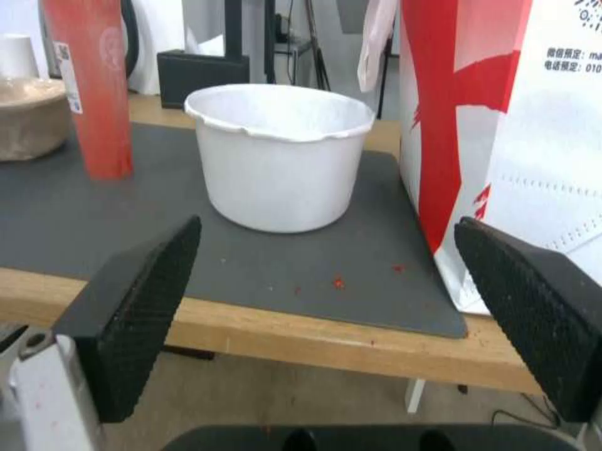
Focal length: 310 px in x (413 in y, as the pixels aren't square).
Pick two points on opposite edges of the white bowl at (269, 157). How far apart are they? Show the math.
Real size ~ 17.4 cm
Edge pixels: (199, 149), (357, 167)
Apparent size = sqrt((357 - 199)**2 + (167 - 149)**2) = 159 px
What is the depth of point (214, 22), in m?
0.972
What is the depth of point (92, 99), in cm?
37.1
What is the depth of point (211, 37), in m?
0.929
